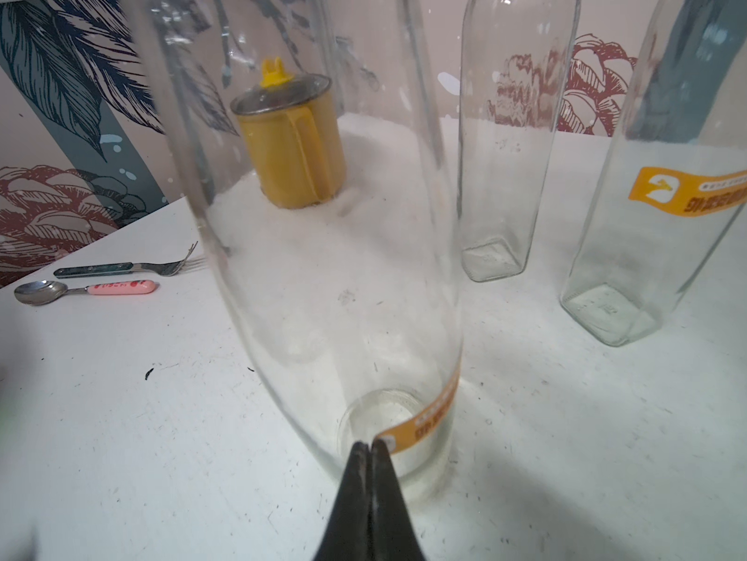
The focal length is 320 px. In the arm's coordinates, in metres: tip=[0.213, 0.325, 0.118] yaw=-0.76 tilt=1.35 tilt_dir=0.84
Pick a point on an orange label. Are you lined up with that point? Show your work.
Orange label: at (674, 191)
Spot straight below the gripper: (402, 555)
Offset right in the image ≈ 0.150 m
Offset up in the image ≈ 0.102 m
Image right, in the arm's axes = (cos(yaw), sin(yaw)) = (cos(-0.76), sin(-0.76)) = (0.725, -0.689)
Image up, in the arm's axes = (-sin(yaw), cos(yaw)) = (0.689, 0.725)
Move = offset right * image right + offset up * image up = 0.150 * (0.725, -0.689) + 0.102 * (0.689, 0.725) = (0.179, -0.029) m
Target = tip + move = (0.213, 0.325) + (0.179, -0.029) = (0.392, 0.296) m
Distance to move = sqrt(0.179^2 + (-0.029)^2) = 0.181 m
Lined up (within 0.02 m)? 0.181 >= 0.02, so no
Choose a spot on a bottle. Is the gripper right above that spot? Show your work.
Bottle: at (702, 135)
Spot straight below the gripper: (402, 555)
Offset right in the image ≈ 0.152 m
Offset up in the image ≈ 0.102 m
Image right, in the arm's axes = (cos(yaw), sin(yaw)) = (cos(-0.76), sin(-0.76)) = (0.725, -0.689)
Image up, in the arm's axes = (-sin(yaw), cos(yaw)) = (0.689, 0.725)
Move = offset right * image right + offset up * image up = 0.152 * (0.725, -0.689) + 0.102 * (0.689, 0.725) = (0.180, -0.031) m
Target = tip + move = (0.213, 0.325) + (0.180, -0.031) = (0.393, 0.294) m
Distance to move = sqrt(0.180^2 + (-0.031)^2) = 0.183 m
Lined up (within 0.02 m)? 0.183 >= 0.02, so no
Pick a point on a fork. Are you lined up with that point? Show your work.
Fork: at (167, 269)
Spot straight below the gripper: (402, 555)
Offset right in the image ≈ -0.261 m
Offset up in the image ≈ 0.254 m
Image right, in the arm's axes = (cos(yaw), sin(yaw)) = (cos(-0.76), sin(-0.76)) = (0.725, -0.689)
Image up, in the arm's axes = (-sin(yaw), cos(yaw)) = (0.689, 0.725)
Move = offset right * image right + offset up * image up = -0.261 * (0.725, -0.689) + 0.254 * (0.689, 0.725) = (-0.014, 0.364) m
Target = tip + move = (0.213, 0.325) + (-0.014, 0.364) = (0.199, 0.689) m
Distance to move = sqrt((-0.014)^2 + 0.364^2) = 0.364 m
Lined up (within 0.02 m)? 0.364 >= 0.02, so no
